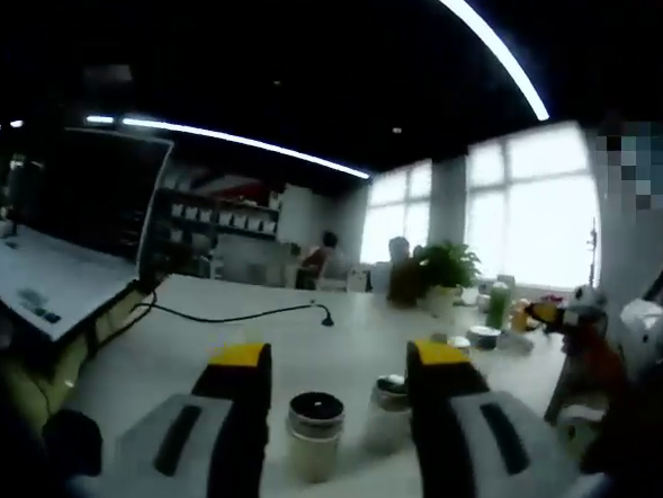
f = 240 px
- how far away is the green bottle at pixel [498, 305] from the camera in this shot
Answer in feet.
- 2.1 feet
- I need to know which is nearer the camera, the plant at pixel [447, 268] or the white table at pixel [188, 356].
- the white table
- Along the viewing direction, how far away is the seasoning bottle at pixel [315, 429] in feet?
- 0.4 feet
